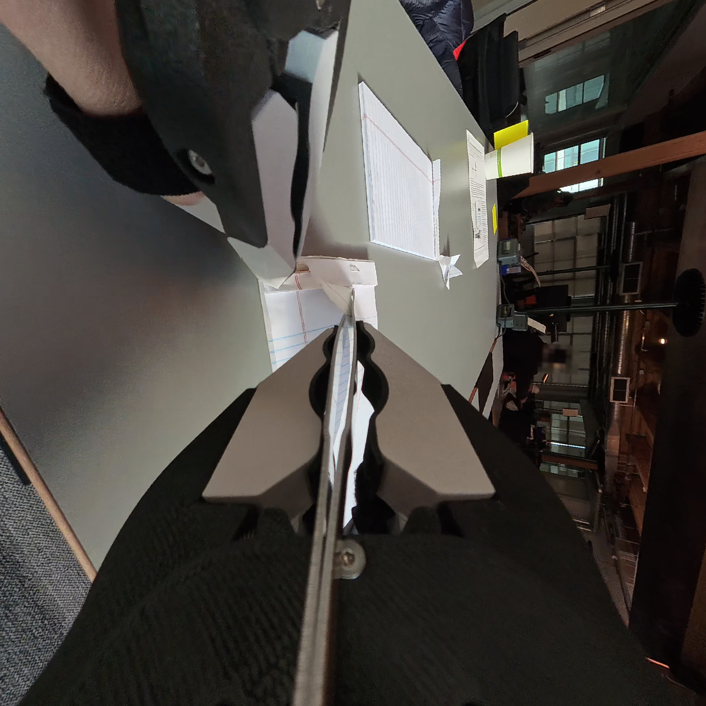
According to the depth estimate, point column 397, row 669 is 0.039 m from the camera.
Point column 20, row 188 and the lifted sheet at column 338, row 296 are 0.158 m apart.
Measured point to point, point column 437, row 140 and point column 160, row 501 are 0.534 m apart.
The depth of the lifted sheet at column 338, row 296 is 0.219 m.
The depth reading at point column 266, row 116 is 0.071 m.
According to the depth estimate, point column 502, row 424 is 4.407 m from the camera.
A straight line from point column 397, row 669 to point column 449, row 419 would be 0.054 m long.
